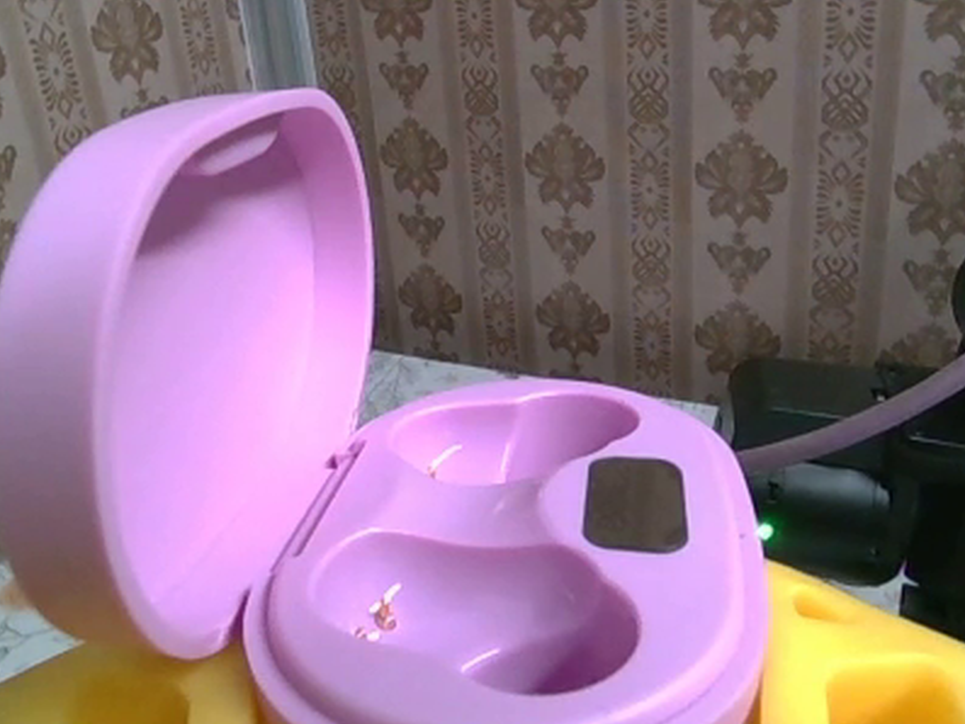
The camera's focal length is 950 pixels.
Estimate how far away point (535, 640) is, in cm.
7.3
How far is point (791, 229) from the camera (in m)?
0.698
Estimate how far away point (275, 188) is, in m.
0.097
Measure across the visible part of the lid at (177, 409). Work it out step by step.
True size ≈ 3.9 cm
Edge pixels: (177, 105), (177, 654)
Size in the image = 654 - 105 = 549 px
